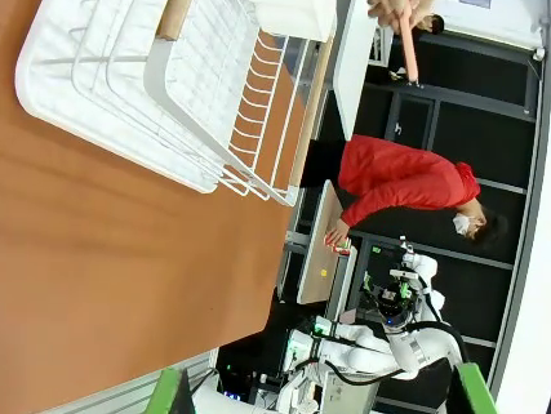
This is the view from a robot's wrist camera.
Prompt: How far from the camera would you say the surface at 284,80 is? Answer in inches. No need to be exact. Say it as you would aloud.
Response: Thirty-eight inches

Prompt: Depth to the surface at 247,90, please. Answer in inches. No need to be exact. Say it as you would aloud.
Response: Thirty inches

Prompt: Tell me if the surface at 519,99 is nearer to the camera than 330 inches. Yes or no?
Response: Yes

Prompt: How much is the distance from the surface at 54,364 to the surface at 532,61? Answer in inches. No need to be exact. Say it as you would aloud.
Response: One hundred seventy-four inches

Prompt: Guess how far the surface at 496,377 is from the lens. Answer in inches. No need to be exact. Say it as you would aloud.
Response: One hundred twenty-six inches

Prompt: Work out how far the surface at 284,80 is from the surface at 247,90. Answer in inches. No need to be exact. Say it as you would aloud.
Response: Nine inches

